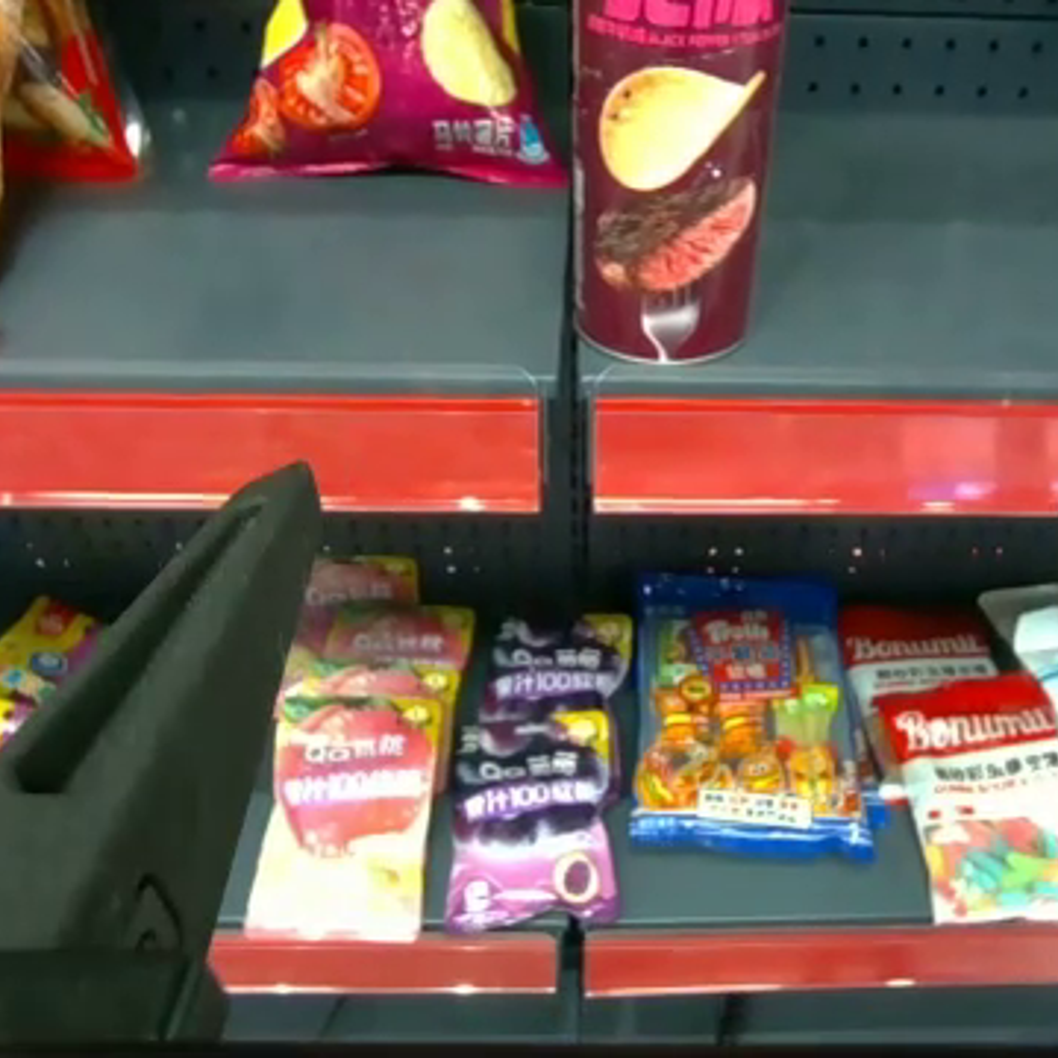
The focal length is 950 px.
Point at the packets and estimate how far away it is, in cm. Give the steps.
Pixel: (759, 721)
Edges: (640, 712), (857, 721)
Size in the image = sqrt((857 - 640)^2 + (721 - 712)^2) = 217 px
Actual size: about 15.7 cm
Distance = focal length * actual size / size in the image = 950 * 15.7 / 217 = 68.7 cm
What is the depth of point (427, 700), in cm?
67.8
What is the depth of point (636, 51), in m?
0.277
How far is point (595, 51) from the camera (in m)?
0.285
